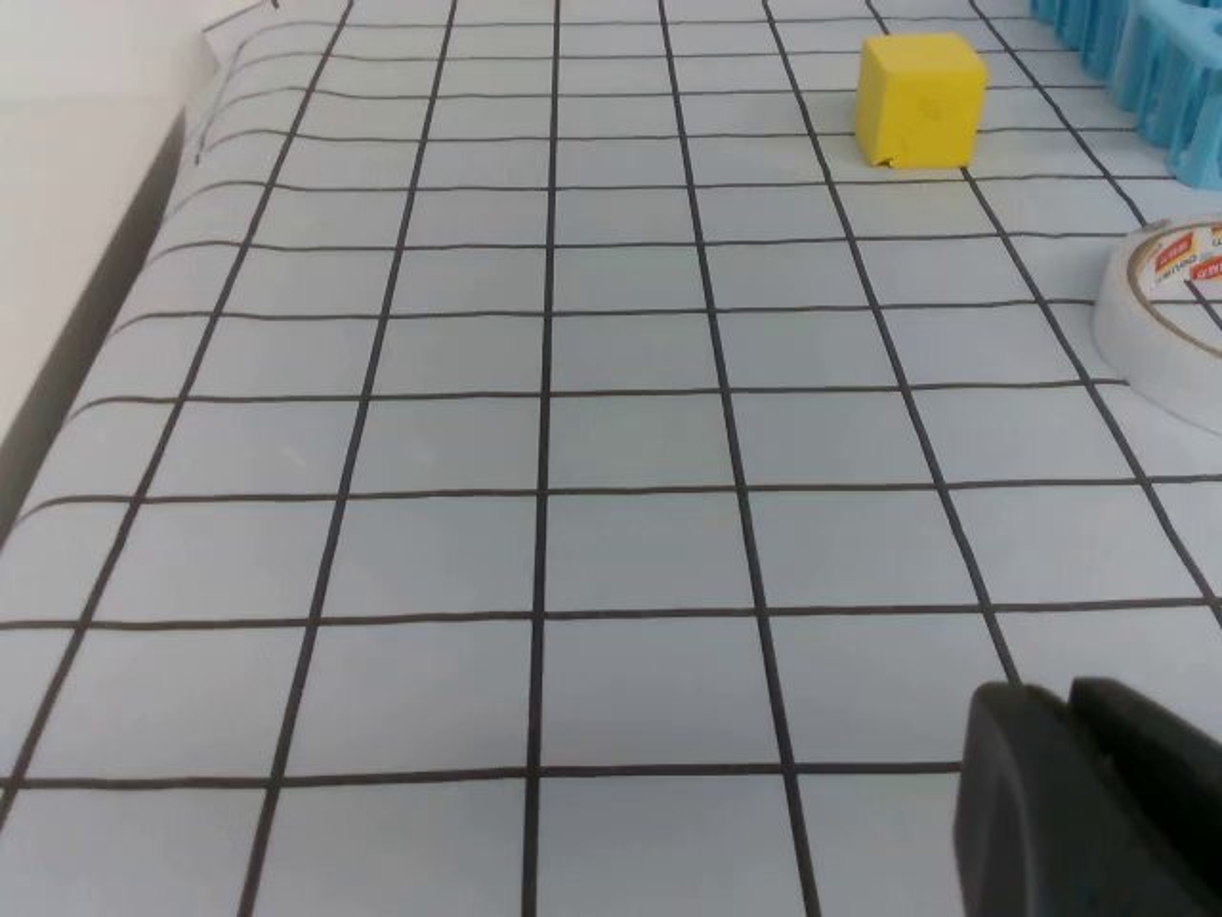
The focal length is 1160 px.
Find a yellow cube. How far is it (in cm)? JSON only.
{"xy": [923, 81], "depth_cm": 40.6}
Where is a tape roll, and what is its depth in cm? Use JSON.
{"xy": [1165, 362], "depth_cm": 30.9}
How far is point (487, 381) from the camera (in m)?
0.327
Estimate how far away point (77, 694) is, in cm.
24.0
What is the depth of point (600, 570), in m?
0.268
